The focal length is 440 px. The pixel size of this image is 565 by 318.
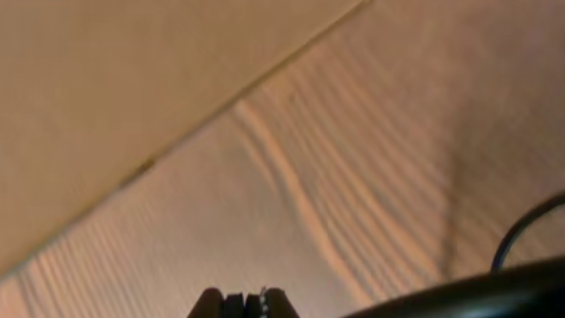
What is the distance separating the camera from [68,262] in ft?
0.938

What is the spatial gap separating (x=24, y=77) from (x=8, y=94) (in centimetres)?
1.2

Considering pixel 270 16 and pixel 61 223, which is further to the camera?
pixel 61 223

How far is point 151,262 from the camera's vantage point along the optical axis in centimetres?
27.2

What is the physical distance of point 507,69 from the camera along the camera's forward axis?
253 millimetres

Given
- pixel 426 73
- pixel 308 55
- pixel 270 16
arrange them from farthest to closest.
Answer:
pixel 308 55 → pixel 426 73 → pixel 270 16

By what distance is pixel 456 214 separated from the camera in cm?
24.0

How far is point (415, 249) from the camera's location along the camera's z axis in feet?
0.787

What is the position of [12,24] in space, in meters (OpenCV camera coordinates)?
(-0.102, -0.051, 0.157)

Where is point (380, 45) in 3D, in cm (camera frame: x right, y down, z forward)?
(5.9, -7.0, 27.4)

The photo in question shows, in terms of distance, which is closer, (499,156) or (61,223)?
(499,156)

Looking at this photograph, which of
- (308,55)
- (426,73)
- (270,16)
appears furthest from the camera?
(308,55)

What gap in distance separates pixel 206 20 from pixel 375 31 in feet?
0.373

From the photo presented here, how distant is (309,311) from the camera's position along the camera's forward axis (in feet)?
0.799

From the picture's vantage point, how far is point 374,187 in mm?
253

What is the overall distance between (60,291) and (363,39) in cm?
25.8

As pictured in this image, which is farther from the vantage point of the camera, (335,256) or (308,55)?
(308,55)

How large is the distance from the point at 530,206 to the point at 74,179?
0.254 m

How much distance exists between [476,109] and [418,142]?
36mm

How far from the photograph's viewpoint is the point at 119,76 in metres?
0.210

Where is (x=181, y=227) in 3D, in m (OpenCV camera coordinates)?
(-0.064, 0.043, 0.273)

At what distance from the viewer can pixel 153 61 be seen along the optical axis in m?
0.215

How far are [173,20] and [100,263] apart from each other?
17.0 cm
